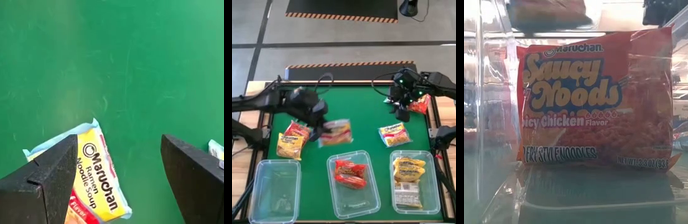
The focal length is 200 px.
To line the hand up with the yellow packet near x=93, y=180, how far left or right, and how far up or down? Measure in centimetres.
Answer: The move is 3 cm to the left and 13 cm down.
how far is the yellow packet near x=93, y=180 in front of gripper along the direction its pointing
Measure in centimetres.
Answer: Around 13 cm to go.
